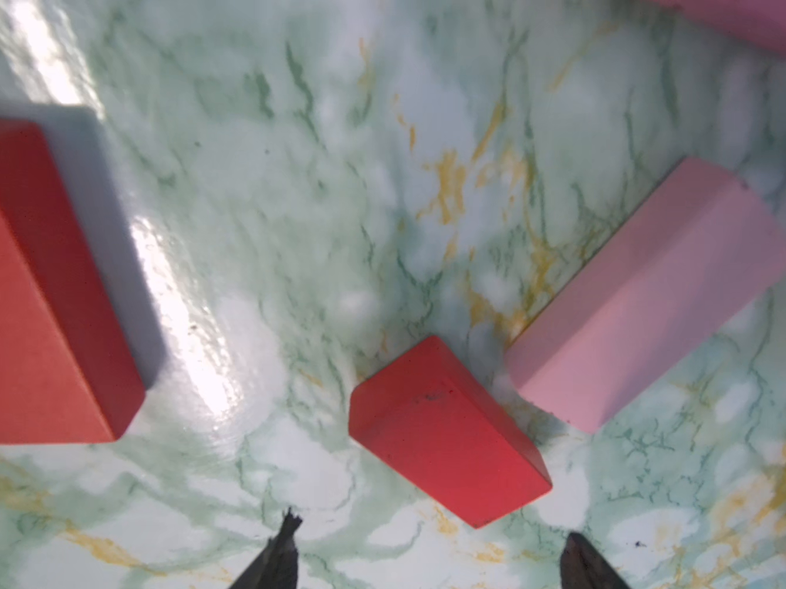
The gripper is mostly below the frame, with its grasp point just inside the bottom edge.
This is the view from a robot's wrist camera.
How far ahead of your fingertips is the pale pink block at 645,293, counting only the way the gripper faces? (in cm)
1.5
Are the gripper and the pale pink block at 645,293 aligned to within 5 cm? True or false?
false
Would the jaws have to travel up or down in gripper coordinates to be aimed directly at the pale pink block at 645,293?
up
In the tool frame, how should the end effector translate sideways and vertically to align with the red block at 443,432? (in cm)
right 0.5; up 2.1
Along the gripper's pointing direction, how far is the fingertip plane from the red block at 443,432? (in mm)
17
